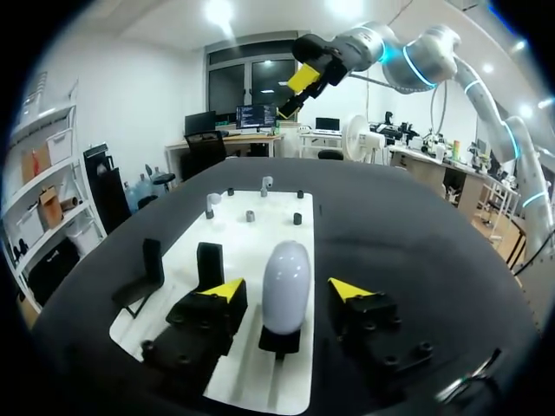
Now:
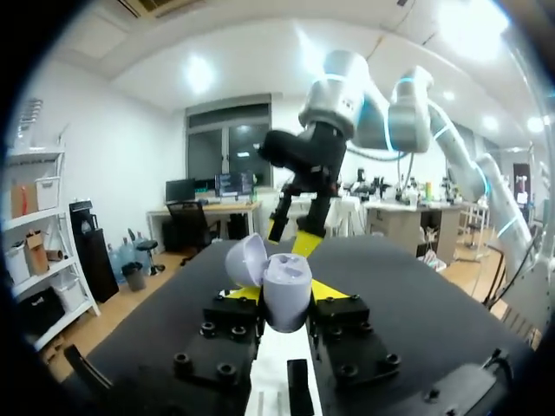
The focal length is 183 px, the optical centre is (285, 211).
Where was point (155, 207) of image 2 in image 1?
[173, 142]
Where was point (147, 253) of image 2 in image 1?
[164, 186]
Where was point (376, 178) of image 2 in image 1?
[404, 124]
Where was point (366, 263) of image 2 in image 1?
[388, 186]
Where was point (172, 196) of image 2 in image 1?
[191, 129]
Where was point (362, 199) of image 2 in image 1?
[388, 142]
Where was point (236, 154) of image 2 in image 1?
[259, 91]
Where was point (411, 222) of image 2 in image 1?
[435, 175]
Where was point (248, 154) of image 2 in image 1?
[272, 91]
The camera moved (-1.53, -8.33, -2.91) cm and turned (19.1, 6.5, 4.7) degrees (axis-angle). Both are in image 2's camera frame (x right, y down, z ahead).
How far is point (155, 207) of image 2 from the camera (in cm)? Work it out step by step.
Match in image 1: (173, 142)
Lens distortion: too large to triangulate
Depth ≈ 239.8 cm
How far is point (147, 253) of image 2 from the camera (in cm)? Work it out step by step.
Match in image 1: (164, 186)
Lens distortion: too large to triangulate
Depth ≈ 180.5 cm
